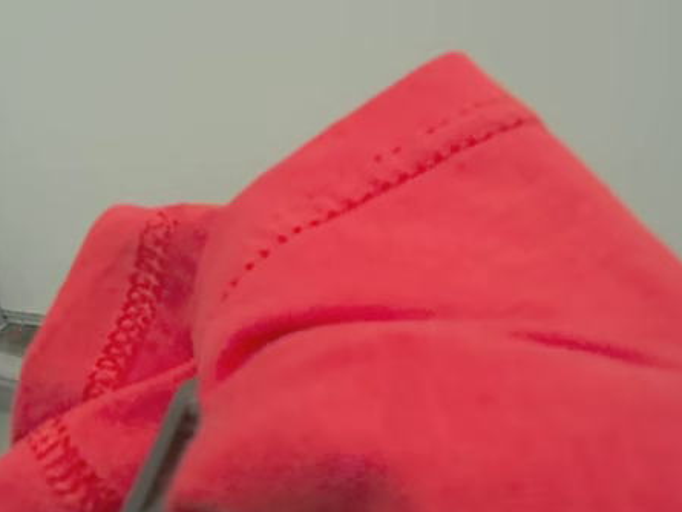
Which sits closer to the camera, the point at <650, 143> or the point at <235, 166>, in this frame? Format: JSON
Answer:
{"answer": "point at <650, 143>"}
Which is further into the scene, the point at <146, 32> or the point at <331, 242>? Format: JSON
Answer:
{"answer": "point at <146, 32>"}
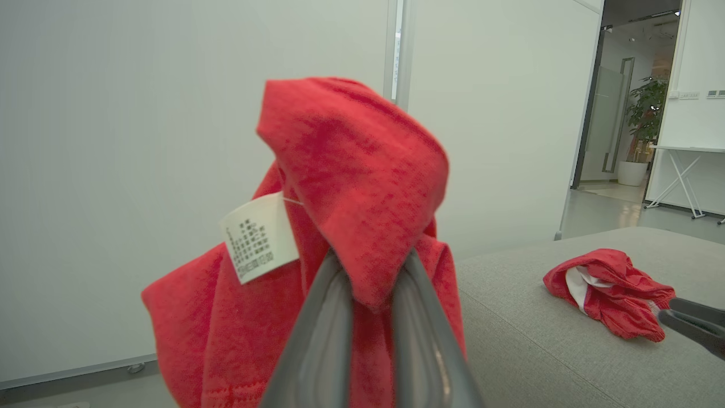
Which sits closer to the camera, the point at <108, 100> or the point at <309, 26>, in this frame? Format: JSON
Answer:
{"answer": "point at <108, 100>"}
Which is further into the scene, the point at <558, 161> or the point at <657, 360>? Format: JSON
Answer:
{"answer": "point at <558, 161>"}
